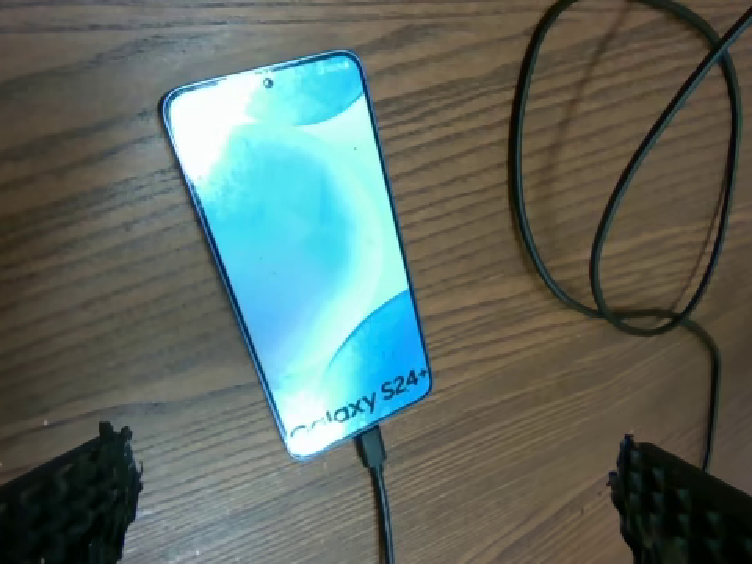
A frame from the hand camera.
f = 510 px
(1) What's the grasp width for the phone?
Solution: 2.9 in.
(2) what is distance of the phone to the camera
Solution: 7.2 in.
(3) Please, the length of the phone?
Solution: 6.1 in.
